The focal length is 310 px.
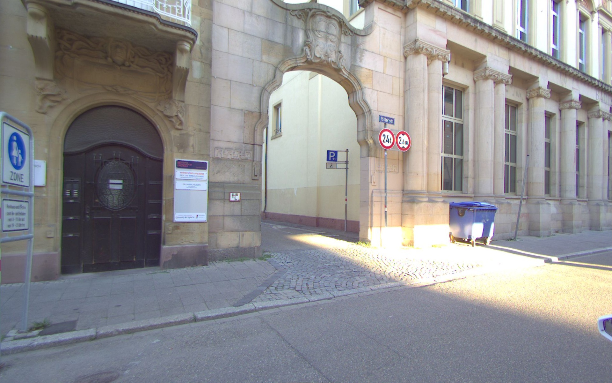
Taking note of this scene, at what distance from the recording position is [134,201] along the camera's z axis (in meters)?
6.08

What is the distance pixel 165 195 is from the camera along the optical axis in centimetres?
608

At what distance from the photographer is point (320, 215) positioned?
44.9ft

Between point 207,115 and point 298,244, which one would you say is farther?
point 298,244

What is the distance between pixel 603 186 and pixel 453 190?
11576 mm

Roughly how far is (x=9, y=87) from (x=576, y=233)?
18.5m

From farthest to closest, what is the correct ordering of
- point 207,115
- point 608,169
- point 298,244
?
point 608,169 → point 298,244 → point 207,115

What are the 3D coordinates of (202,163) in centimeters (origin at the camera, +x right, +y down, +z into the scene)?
(-216, -59, 641)

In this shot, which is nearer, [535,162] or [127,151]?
[127,151]

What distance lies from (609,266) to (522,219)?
6.10m

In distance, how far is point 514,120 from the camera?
44.5 ft

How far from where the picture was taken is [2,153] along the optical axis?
10.3 feet

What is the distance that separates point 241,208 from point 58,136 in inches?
138

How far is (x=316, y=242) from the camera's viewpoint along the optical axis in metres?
9.07

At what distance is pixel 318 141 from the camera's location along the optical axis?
13972mm

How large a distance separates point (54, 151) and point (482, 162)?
1221cm

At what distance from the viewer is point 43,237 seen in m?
5.15

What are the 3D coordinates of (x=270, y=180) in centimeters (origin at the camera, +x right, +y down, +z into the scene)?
(-225, -77, 1853)

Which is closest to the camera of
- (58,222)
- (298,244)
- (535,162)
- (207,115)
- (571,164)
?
(58,222)

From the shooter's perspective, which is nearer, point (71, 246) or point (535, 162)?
point (71, 246)

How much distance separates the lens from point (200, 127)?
6.40 metres

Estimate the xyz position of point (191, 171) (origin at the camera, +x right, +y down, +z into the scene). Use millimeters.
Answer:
(-2336, -429, 6271)

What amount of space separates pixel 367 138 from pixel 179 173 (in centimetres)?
533
